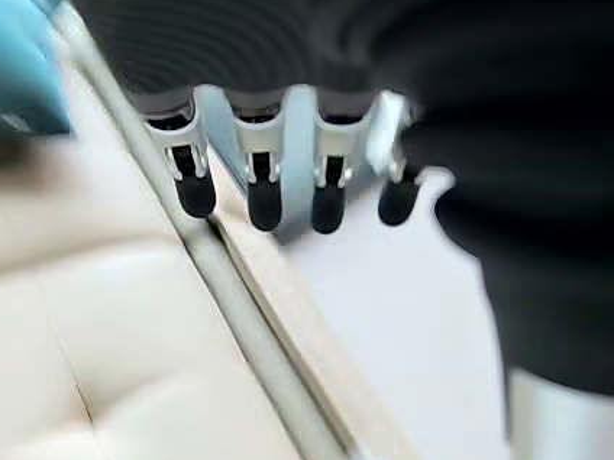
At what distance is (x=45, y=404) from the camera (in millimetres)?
449

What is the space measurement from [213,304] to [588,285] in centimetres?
57.1

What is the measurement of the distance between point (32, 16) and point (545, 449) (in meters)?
0.727

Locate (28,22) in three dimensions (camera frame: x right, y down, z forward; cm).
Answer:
(-33.4, -24.6, 60.9)

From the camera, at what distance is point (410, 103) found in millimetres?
66

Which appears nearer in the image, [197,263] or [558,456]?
[558,456]

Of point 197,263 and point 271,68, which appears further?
point 197,263

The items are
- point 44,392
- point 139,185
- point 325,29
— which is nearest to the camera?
point 325,29

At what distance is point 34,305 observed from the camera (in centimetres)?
51.3

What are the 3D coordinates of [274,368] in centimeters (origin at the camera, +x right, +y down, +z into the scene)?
(-4.0, 17.1, 54.3)

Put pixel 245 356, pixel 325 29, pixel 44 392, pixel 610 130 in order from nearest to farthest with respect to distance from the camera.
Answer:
pixel 610 130, pixel 325 29, pixel 44 392, pixel 245 356

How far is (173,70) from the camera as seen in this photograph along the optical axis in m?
0.087

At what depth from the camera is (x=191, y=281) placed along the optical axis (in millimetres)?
601

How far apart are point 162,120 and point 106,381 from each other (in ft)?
1.390

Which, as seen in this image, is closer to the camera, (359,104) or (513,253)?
(513,253)

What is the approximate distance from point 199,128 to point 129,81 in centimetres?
5.2

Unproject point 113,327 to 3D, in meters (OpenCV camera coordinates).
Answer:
(-0.218, 0.112, 0.515)

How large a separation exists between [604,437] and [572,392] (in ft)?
0.035

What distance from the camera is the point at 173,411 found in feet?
1.533

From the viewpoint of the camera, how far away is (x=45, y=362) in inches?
18.76

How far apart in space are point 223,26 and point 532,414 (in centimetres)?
7.9

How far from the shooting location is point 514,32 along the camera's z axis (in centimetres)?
4.6

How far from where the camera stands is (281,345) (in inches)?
21.88
